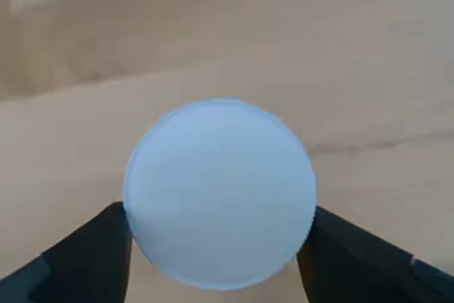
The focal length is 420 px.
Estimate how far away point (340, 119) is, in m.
0.17
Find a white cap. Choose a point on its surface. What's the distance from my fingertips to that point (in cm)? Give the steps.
Where the fingertips would meet: pixel (217, 215), depth ≈ 10.9 cm
White cap: pixel (220, 177), depth ≈ 9.4 cm
Ahead = object depth − fingertip depth = 9.4 − 10.9 = -1.5 cm
Right of the fingertips ≈ -0.1 cm
Down from the fingertips ≈ -1.1 cm
Total distance = √(ahead² + right² + down²) = √((-1.5)² + (-0.1)² + (-1.1)²) = 1.9 cm
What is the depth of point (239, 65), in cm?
18.1
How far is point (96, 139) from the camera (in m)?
0.20
